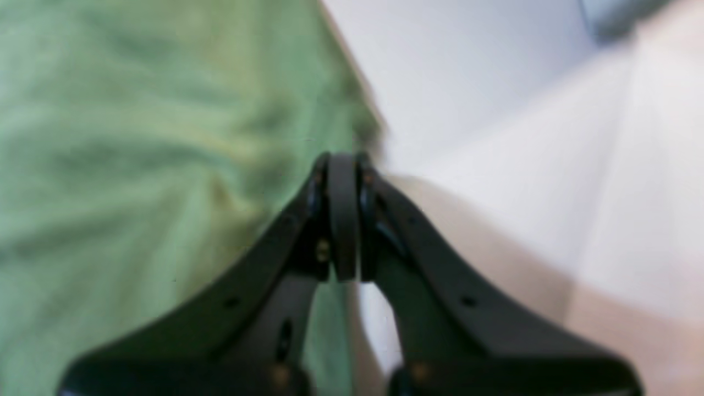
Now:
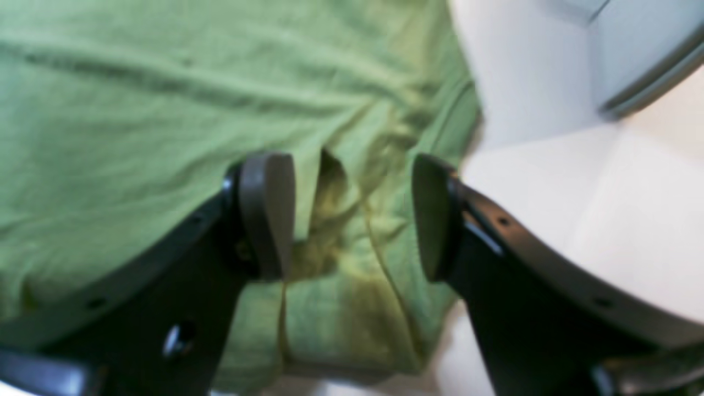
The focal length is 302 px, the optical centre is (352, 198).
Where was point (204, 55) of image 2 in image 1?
out of view
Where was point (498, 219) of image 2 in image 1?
on the gripper
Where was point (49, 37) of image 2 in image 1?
out of view
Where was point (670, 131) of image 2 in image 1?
out of view
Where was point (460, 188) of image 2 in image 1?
on the gripper
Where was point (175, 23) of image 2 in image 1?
out of view
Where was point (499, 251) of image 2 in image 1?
on the gripper
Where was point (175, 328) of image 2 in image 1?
on the gripper
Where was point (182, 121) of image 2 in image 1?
out of view
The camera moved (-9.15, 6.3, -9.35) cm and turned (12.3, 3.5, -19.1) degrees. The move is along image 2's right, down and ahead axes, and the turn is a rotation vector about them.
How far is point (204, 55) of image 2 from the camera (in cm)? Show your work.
Match in image 1: out of view, so can't triangulate
Depth by eye ≈ 22.1 cm
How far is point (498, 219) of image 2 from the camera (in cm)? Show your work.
Match in image 1: it moves with the camera, so can't triangulate
Depth by eye ≈ 7.8 cm
